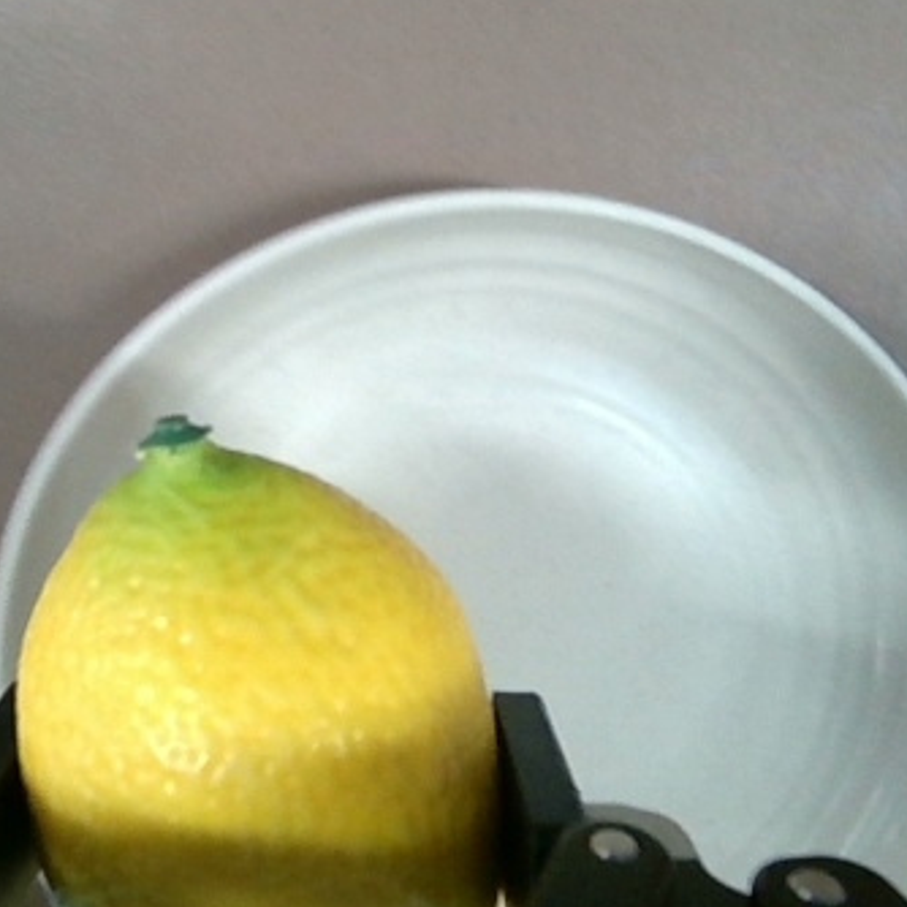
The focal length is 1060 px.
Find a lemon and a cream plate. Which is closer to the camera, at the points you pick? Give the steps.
Lemon: pixel (259, 737), depth ≈ 11.8 cm
Cream plate: pixel (693, 506), depth ≈ 21.4 cm
Compare the depths: 11.8 < 21.4
Closer to the camera: lemon
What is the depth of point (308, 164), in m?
0.211
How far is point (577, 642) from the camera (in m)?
0.221
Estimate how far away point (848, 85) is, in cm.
20.5
